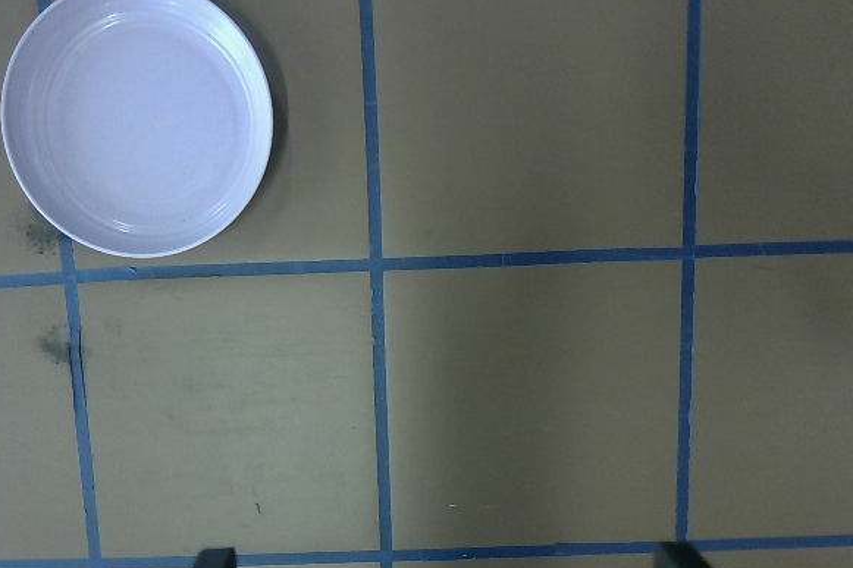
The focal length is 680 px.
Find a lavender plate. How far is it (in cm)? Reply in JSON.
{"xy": [137, 113], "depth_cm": 51.4}
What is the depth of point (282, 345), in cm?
53.7
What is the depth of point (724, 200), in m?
0.517
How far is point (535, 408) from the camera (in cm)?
53.9
